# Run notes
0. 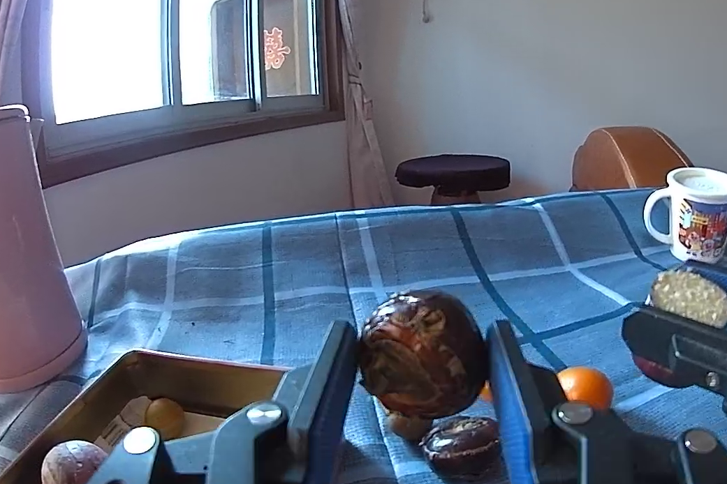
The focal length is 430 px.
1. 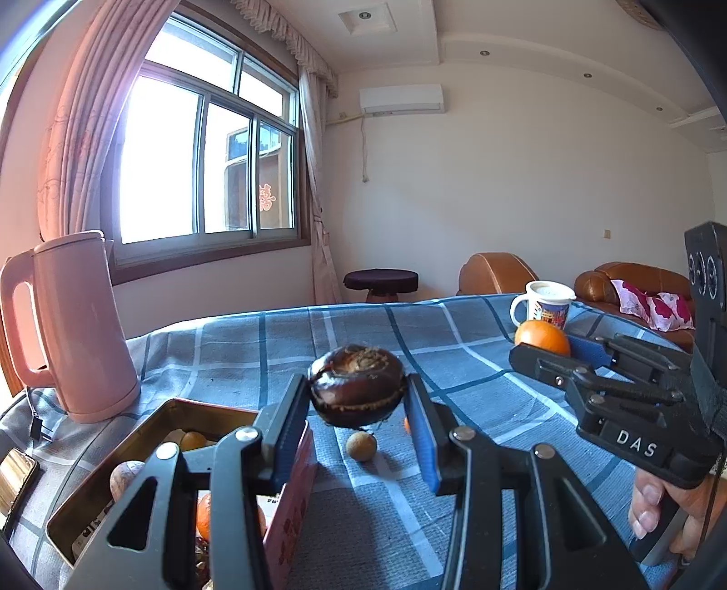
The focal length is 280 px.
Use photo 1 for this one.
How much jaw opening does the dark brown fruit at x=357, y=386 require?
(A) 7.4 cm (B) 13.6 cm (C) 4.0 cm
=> C
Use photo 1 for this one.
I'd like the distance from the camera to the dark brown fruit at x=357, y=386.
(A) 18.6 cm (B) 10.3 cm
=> B
